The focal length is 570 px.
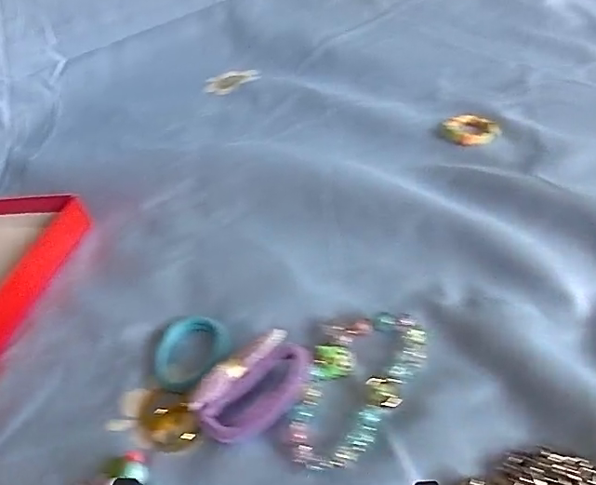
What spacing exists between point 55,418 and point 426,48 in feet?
1.172

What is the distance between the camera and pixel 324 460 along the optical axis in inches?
7.46

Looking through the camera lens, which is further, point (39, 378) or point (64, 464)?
point (39, 378)

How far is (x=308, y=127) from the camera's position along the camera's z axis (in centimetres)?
36.8

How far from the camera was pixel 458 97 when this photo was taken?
1.178 feet

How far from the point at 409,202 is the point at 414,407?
4.35 inches

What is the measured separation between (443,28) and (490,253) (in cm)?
26.1

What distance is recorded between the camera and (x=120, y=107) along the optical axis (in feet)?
1.646

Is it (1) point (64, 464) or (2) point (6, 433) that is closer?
(1) point (64, 464)

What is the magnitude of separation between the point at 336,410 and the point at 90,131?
379 millimetres

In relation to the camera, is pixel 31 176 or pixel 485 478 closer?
pixel 485 478

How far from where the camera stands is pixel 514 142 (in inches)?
11.73

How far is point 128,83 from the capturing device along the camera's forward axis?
52.5cm

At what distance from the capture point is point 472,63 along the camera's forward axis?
1.274ft

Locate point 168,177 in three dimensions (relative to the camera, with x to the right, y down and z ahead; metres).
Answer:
(-0.083, -0.044, 0.365)

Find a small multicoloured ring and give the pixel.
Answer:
(470,129)

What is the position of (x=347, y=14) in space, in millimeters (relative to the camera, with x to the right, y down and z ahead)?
(43, -198, 467)

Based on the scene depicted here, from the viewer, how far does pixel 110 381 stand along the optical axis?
10.14 inches
